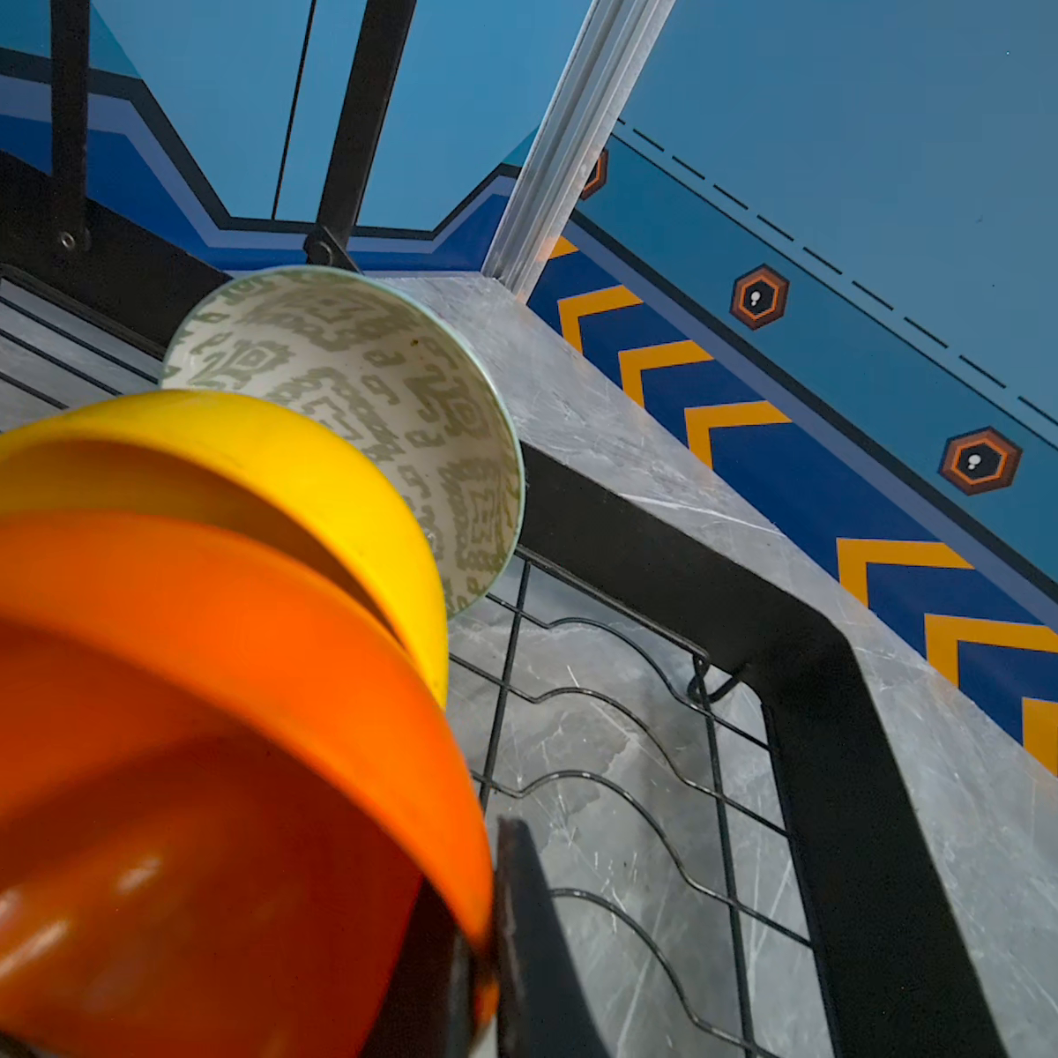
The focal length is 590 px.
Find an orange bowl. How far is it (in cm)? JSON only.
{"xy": [123, 905], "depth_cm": 11.6}
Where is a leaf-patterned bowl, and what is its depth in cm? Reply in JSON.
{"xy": [311, 339], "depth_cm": 18.7}
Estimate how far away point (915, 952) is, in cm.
16.8
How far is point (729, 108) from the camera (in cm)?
47.2
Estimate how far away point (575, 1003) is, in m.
0.061
